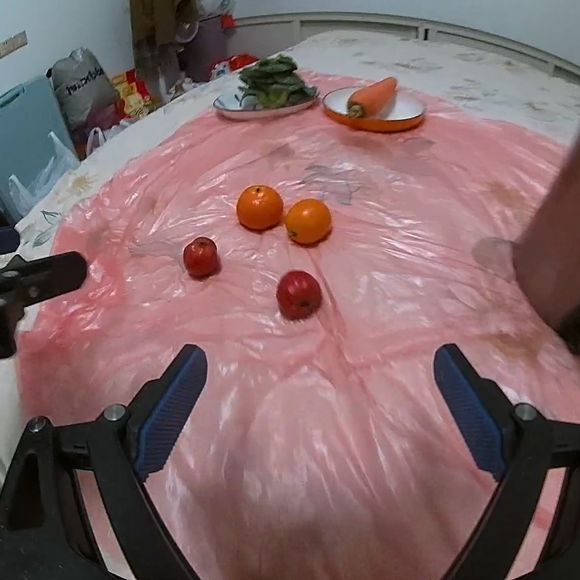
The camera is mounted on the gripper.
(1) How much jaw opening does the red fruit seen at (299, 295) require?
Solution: 1.3 inches
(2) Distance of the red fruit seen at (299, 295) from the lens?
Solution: 8.6 inches
